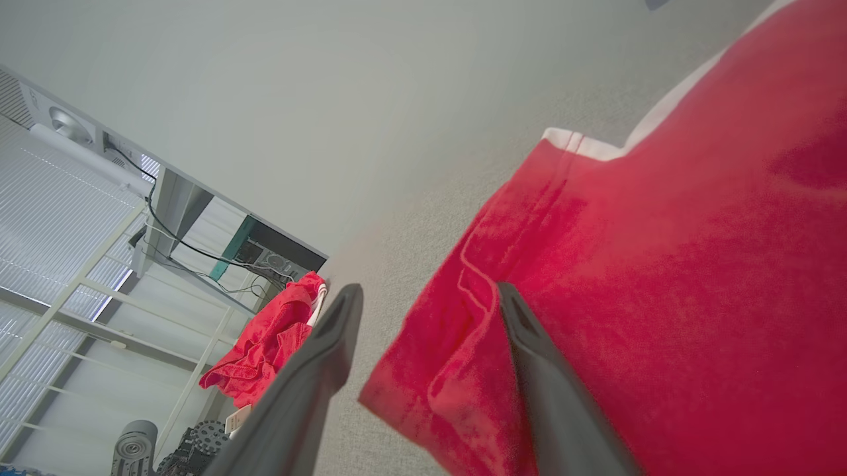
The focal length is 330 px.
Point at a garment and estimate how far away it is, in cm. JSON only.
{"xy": [274, 334], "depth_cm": 39.8}
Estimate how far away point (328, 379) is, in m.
0.08
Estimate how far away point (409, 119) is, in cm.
62.6
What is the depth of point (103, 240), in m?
1.97
